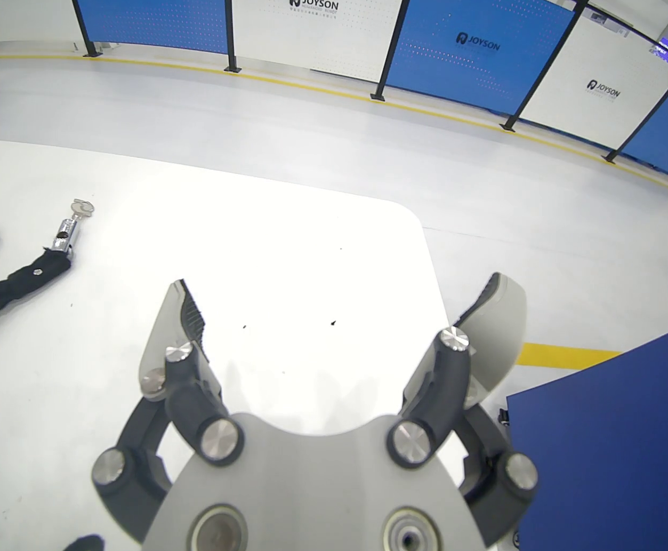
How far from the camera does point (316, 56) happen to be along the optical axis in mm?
2224

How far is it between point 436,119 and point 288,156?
1.697 metres

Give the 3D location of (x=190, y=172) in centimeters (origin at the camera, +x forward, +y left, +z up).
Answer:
(37.6, 22.6, 15.9)

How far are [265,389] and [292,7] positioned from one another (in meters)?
2.913

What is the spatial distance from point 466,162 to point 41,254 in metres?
2.366

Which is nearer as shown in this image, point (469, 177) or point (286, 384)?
point (286, 384)

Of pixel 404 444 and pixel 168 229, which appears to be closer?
pixel 404 444

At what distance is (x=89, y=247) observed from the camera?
0.887 feet

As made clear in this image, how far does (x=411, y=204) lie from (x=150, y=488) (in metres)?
1.615

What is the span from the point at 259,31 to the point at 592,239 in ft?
10.236

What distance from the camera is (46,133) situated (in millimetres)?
1332

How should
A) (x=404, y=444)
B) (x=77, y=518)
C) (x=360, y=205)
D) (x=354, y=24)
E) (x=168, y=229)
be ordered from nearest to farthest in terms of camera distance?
(x=404, y=444) < (x=77, y=518) < (x=168, y=229) < (x=360, y=205) < (x=354, y=24)

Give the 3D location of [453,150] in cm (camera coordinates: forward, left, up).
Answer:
(206.8, -96.2, 101.4)

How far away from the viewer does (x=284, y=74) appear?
7.750 ft

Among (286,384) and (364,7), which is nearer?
(286,384)

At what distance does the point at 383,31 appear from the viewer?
2066mm

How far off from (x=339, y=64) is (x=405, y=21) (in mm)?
646

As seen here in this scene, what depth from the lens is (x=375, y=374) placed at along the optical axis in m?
0.252

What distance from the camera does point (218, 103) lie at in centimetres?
184.8

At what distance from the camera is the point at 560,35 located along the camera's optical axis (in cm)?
199.6

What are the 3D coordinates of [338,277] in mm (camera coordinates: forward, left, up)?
(314, -1, -4)

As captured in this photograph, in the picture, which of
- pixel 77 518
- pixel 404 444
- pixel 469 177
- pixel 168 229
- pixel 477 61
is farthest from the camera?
pixel 477 61

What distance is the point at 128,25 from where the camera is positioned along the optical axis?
1998 mm
